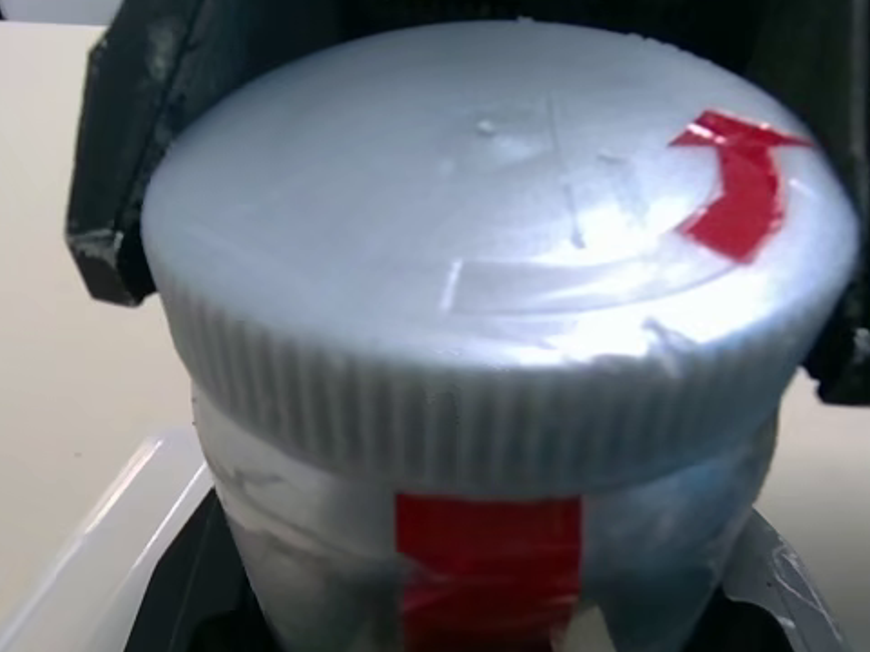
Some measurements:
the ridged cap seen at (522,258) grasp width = 5.6 cm
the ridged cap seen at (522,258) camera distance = 5.2 cm
